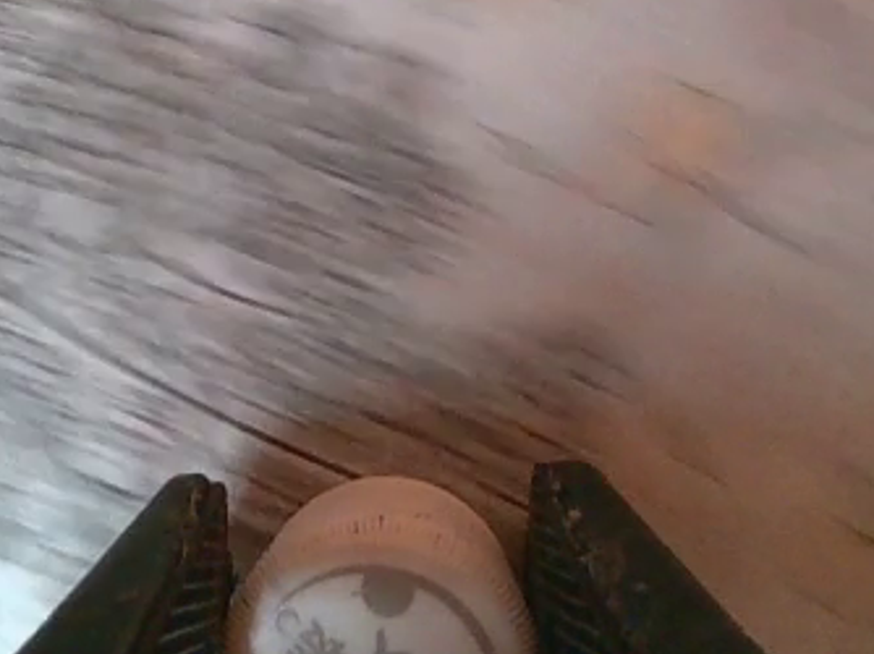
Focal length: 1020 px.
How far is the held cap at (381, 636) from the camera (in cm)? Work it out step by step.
Real size: about 2.7 cm
Edge pixels: (228, 636), (535, 636)
Size in pixels = 535 - 228 = 307 px
Depth = focal length * real size / size in pixels = 1020 * 2.7 / 307 = 9.0 cm
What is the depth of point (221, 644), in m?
0.091
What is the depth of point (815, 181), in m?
0.099
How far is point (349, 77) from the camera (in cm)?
10.4
